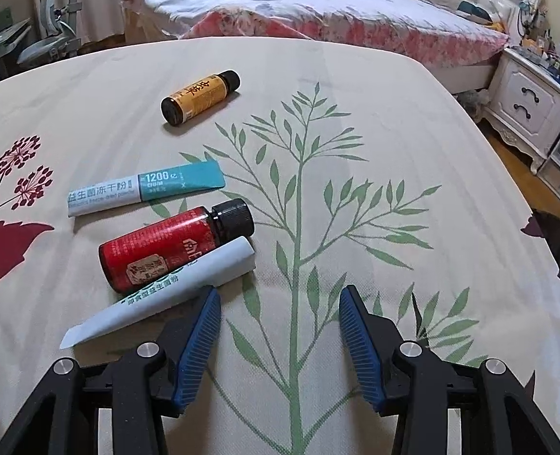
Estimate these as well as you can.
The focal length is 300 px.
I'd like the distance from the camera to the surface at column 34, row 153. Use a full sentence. From the look of it, the surface at column 34, row 153 is 18.5 centimeters from the camera.
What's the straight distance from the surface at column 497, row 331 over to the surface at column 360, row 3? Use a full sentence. Taking depth into account, the surface at column 497, row 331 and the surface at column 360, row 3 are 97.4 centimeters apart.
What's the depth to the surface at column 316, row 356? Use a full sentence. Measured from the camera, the surface at column 316, row 356 is 11.6 centimeters away.
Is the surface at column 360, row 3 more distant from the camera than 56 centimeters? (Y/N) Y.
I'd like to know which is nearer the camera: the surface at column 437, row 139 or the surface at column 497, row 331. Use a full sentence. Of the surface at column 437, row 139 and the surface at column 497, row 331, the shallower in depth is the surface at column 497, row 331.
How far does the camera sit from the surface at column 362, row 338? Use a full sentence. In camera coordinates, the surface at column 362, row 338 has a depth of 8.9 centimeters.
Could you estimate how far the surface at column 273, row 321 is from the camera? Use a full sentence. The z-distance from the camera to the surface at column 273, row 321 is 12.4 centimeters.
